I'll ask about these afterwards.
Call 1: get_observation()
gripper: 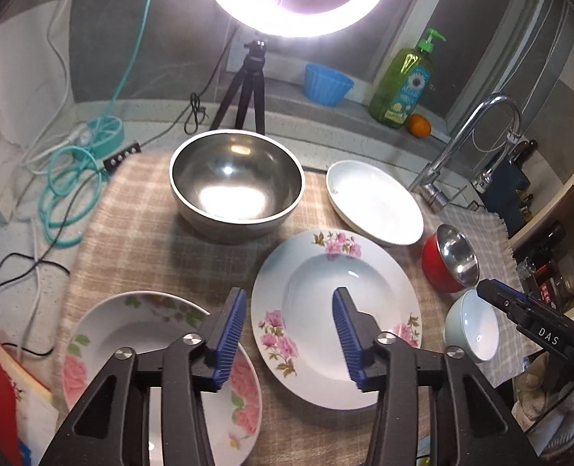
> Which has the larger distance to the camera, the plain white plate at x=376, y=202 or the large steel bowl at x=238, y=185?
plain white plate
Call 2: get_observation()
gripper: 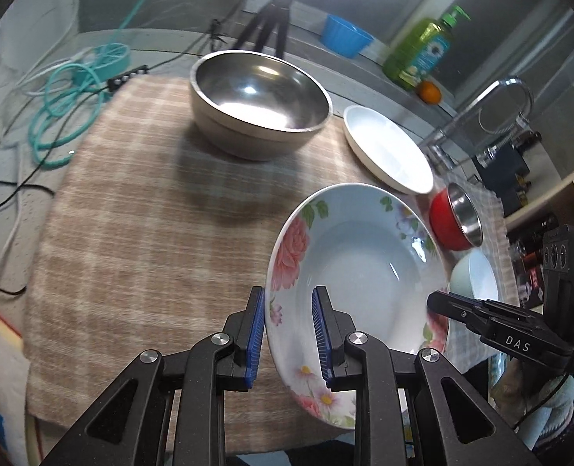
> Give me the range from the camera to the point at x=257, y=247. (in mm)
203
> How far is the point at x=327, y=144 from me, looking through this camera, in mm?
305
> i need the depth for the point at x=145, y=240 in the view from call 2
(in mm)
169
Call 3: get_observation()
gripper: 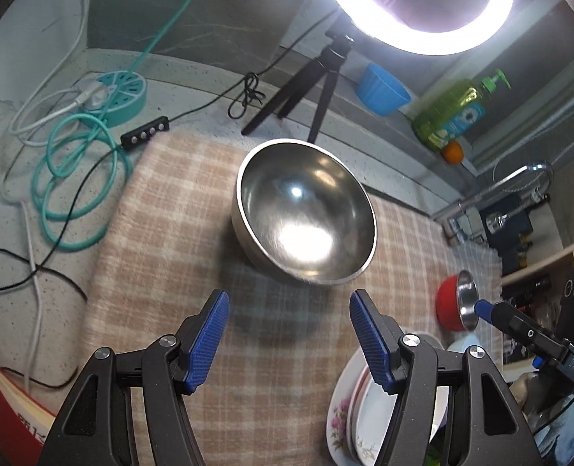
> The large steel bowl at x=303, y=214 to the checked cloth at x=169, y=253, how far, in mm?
142
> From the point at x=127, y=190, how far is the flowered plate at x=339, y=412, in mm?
304
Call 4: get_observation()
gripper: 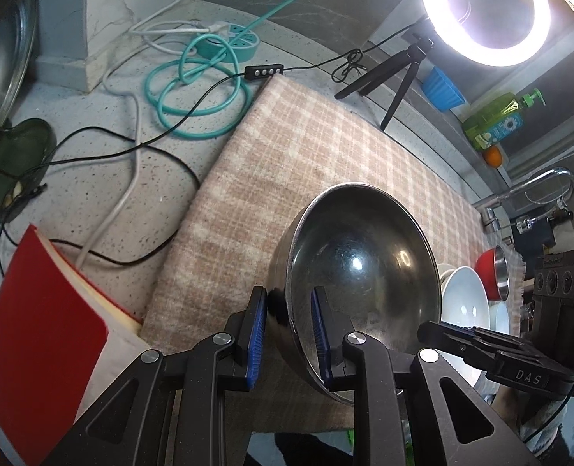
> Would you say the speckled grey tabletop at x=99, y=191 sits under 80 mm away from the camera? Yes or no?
no
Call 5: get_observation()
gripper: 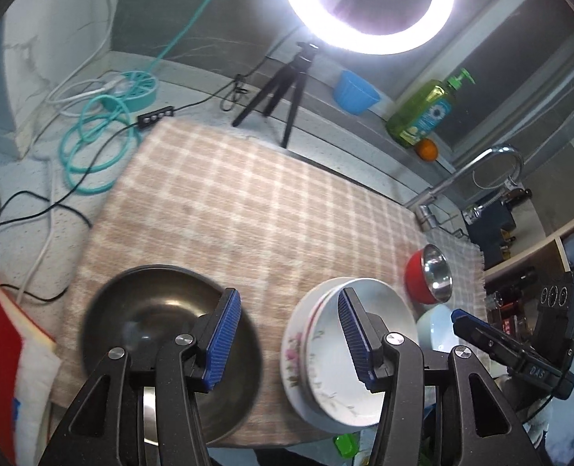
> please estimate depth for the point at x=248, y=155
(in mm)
354
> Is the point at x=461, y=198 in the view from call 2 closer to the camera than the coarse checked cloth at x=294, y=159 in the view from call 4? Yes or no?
no
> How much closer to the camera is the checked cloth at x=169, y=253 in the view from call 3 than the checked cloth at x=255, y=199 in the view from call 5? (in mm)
119
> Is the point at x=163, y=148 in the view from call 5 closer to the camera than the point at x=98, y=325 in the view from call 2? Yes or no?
no
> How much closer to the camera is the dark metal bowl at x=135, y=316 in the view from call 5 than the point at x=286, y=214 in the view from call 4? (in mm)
72
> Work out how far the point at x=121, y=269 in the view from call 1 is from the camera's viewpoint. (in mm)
209
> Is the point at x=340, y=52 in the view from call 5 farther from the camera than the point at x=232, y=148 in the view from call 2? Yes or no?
yes
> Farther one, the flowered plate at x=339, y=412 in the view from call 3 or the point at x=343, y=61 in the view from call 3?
point at x=343, y=61 in the view from call 3
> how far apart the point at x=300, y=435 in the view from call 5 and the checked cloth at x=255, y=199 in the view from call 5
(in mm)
310
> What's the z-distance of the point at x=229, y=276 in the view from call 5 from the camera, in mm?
259
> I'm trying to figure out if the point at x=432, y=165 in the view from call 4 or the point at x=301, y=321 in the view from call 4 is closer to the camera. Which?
point at x=301, y=321 in the view from call 4
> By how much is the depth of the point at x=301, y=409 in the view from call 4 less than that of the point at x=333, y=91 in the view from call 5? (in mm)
323
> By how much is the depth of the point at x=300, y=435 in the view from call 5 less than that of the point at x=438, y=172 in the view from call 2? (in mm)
219
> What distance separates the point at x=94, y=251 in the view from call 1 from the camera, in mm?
205
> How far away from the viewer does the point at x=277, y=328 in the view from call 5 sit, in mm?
255
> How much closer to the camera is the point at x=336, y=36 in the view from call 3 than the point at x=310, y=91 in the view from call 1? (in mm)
232
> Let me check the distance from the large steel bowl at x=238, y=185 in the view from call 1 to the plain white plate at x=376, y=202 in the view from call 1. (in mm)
239
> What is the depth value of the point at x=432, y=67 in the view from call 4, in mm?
413
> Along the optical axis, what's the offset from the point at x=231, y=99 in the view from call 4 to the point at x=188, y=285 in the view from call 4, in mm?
-104
